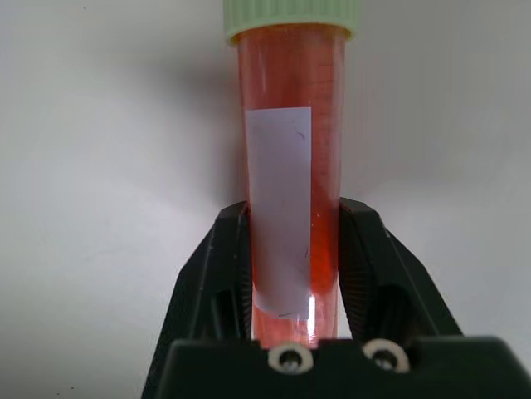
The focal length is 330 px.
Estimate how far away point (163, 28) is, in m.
0.087
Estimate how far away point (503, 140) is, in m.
0.101
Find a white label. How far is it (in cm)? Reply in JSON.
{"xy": [279, 132], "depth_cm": 7.7}
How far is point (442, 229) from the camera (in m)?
0.108
